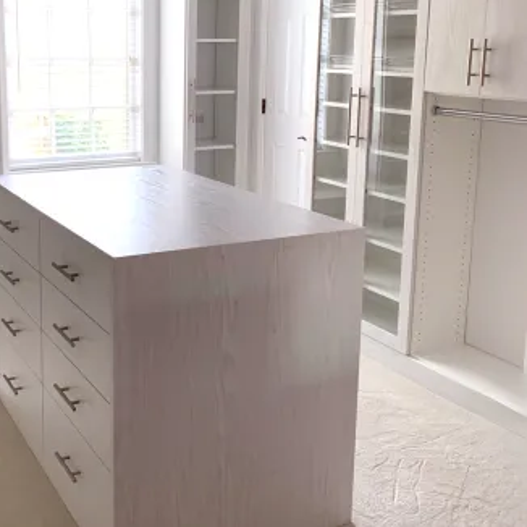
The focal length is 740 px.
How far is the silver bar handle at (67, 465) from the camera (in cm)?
231.2
